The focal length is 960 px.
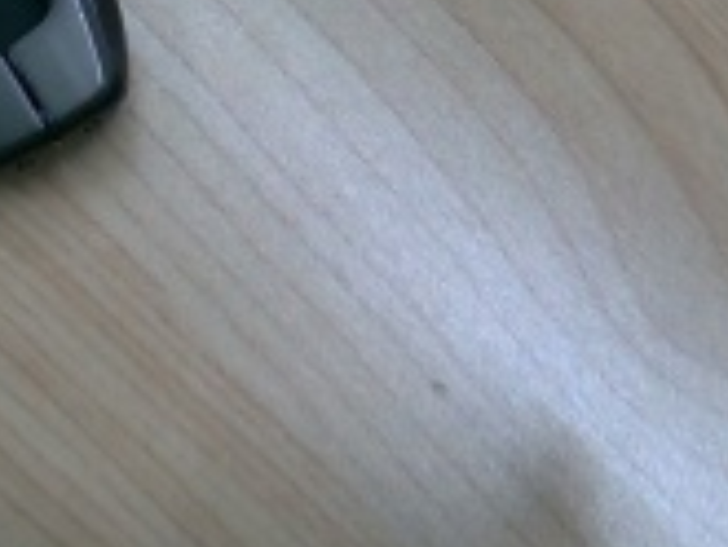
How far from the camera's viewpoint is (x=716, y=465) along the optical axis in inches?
5.46

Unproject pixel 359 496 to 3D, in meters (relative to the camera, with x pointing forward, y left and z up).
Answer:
(0.133, 0.001, -0.031)

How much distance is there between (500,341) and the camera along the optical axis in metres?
0.139

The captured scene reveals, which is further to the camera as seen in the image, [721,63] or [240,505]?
[721,63]

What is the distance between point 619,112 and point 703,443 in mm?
51

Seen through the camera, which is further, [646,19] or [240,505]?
[646,19]

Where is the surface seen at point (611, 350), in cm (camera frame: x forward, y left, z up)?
(14.1, -3.6, -1.1)

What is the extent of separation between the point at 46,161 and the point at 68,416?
0.037 meters

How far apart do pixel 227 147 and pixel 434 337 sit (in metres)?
0.041

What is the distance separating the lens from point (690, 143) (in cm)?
14.9

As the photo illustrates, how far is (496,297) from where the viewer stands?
0.141m

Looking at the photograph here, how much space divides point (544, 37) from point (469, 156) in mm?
23

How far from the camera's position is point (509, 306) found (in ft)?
0.461

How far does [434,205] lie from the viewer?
0.468 feet

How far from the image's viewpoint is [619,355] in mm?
141

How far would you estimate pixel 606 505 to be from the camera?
136mm

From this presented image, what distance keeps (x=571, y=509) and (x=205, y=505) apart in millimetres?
51

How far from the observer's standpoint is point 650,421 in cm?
13.9

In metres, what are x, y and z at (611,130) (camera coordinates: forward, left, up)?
(0.148, -0.037, 0.021)
